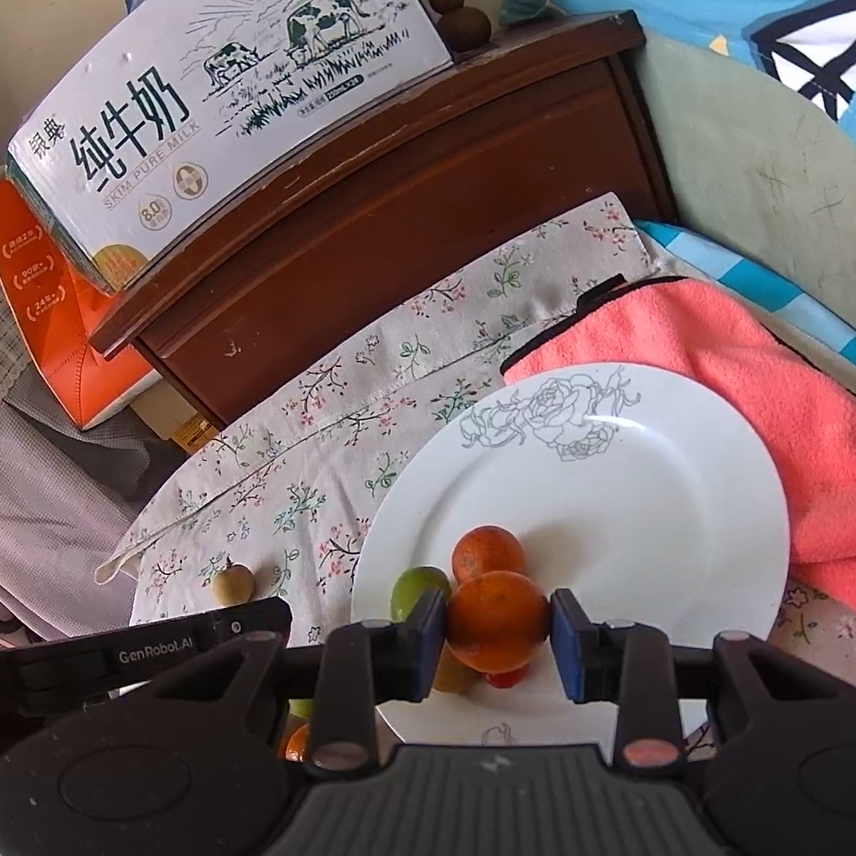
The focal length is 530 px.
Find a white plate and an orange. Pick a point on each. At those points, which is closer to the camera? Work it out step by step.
White plate: pixel (637, 490), depth ~ 22.5 cm
Orange: pixel (499, 612), depth ~ 12.9 cm
Depths: 12.9 < 22.5
Answer: orange
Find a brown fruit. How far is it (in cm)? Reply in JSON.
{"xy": [464, 27], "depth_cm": 38.6}
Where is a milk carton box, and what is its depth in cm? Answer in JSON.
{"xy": [192, 97], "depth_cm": 27.4}
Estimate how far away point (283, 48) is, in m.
0.271
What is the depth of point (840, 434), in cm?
18.1
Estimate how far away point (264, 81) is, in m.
0.285
